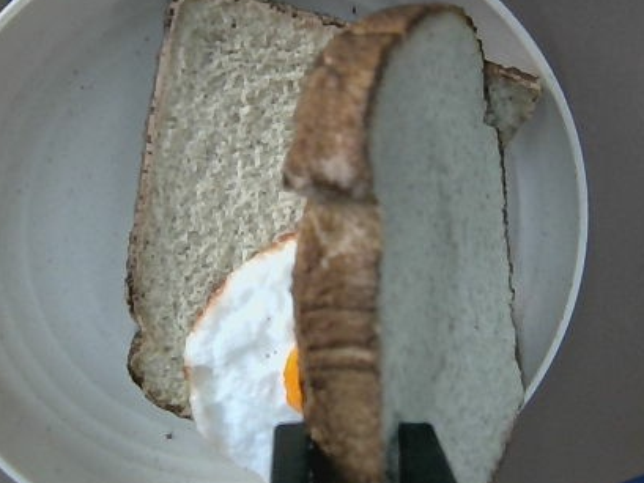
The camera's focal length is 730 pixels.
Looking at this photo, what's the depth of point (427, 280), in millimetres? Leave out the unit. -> 153
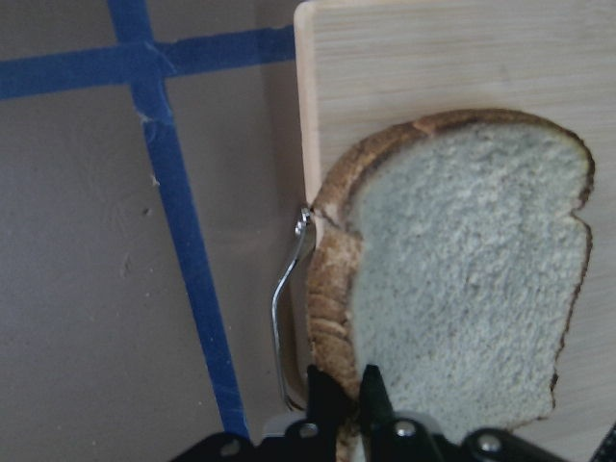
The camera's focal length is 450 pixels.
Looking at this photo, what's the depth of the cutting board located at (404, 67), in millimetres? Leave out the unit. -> 130
